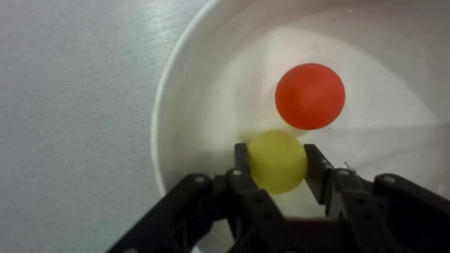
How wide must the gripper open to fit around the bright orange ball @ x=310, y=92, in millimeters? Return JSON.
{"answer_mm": 40}
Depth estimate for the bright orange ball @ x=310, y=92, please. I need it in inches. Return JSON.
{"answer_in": 5.8}
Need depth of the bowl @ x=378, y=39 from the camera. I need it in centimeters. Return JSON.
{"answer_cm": 15.2}
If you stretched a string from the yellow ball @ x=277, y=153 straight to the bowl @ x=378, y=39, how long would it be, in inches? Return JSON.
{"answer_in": 3.5}
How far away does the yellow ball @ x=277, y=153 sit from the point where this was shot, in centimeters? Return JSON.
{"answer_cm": 15.4}
